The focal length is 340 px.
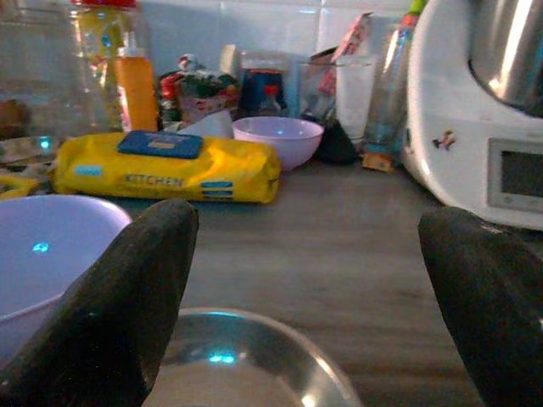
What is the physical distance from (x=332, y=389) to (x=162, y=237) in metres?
0.135

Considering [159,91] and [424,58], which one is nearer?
[424,58]

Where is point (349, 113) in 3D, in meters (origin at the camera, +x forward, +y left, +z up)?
(0.565, -0.127, 0.142)

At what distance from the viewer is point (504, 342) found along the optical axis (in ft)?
0.209

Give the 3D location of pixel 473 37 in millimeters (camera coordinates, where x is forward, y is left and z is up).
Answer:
(431, -253, 203)

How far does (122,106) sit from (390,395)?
18.88 inches

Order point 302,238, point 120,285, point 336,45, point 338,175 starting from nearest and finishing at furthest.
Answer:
point 120,285 → point 302,238 → point 338,175 → point 336,45

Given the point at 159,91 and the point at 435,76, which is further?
the point at 159,91

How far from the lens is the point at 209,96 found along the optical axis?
1.717ft

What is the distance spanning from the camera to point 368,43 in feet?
1.870

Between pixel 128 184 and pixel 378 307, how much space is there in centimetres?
26.9

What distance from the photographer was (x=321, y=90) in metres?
0.582

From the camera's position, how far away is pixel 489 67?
1.338 ft

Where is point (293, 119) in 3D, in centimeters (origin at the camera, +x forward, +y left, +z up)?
(55.7, -3.6, 12.9)

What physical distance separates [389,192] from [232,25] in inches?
15.79

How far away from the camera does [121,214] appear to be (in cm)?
24.3

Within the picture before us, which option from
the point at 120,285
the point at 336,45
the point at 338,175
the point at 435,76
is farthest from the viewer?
the point at 336,45

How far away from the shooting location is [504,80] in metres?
0.396

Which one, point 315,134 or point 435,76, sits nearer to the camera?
point 435,76

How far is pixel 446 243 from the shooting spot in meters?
0.084

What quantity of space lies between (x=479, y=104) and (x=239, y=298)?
0.347 m

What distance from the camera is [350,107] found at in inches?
22.12

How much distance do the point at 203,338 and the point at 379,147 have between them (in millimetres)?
481
